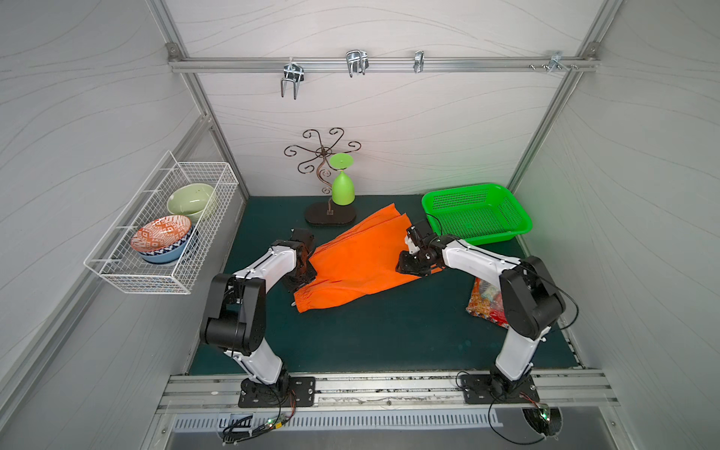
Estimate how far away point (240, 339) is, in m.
0.46
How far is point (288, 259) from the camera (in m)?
0.66
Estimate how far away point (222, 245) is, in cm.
105.3
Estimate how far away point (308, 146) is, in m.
0.94
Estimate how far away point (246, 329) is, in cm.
46.7
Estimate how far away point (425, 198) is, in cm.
110.4
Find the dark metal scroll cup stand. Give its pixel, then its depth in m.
(330, 213), 1.150 m
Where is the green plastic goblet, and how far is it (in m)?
(343, 193), 0.940 m
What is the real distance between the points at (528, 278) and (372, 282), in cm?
50.4
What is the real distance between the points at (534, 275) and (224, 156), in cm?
108.6
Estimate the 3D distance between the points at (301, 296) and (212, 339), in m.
0.43
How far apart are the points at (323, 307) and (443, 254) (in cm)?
43.1
